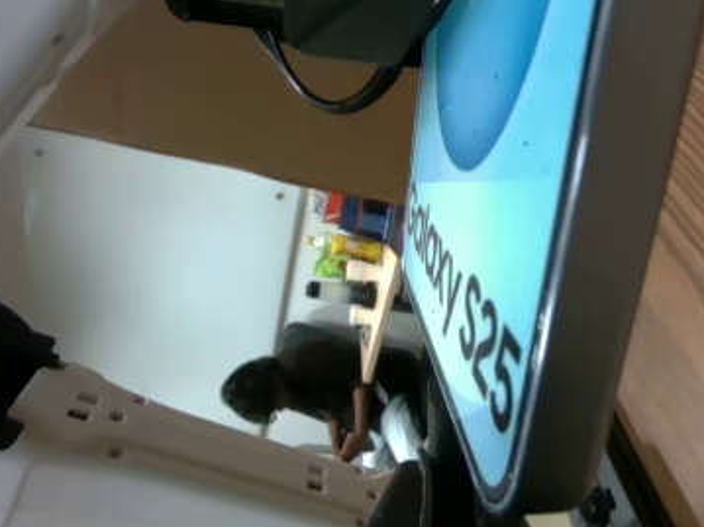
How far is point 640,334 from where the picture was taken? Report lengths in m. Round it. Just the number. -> 0.43
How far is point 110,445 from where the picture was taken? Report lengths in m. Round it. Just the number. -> 0.28
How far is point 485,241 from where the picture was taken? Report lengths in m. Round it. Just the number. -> 0.06
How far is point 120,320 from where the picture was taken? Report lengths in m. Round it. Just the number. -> 3.05
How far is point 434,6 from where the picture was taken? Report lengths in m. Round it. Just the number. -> 0.08
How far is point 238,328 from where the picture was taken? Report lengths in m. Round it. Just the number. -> 2.99
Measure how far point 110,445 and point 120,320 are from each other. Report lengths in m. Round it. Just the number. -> 2.92
